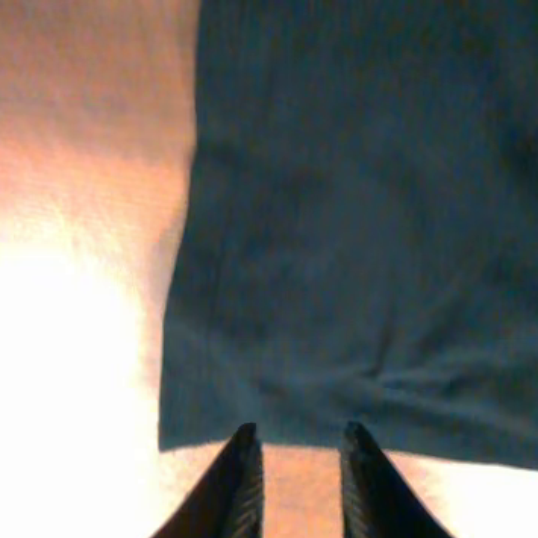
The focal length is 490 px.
What distance lies between the black cloth at (x=481, y=275) and the tips of the gripper? Answer: 9.2 centimetres
